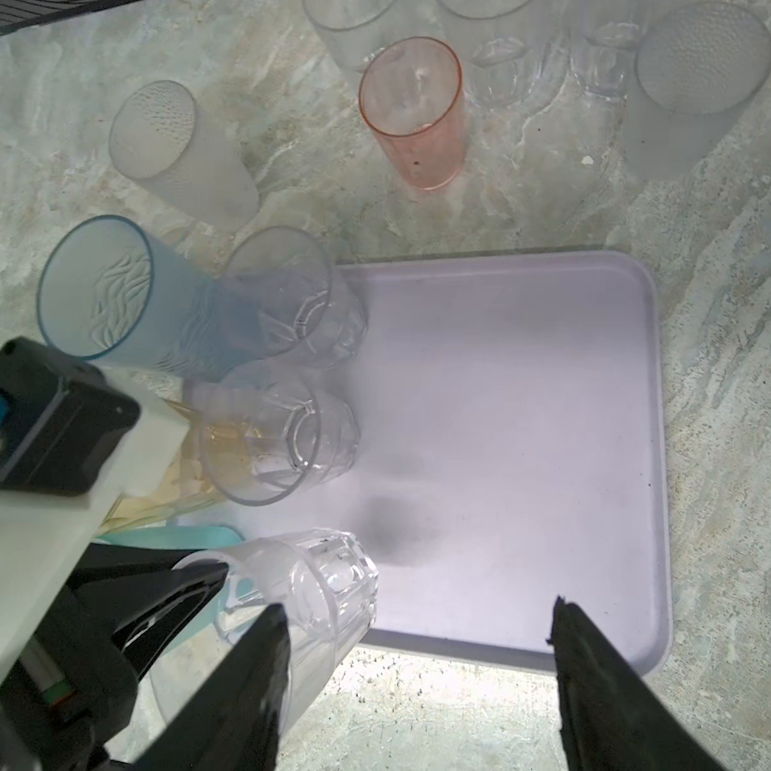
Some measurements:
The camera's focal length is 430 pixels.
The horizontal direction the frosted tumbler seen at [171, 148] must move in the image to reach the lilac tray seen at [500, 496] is right.
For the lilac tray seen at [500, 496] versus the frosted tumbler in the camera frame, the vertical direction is down.
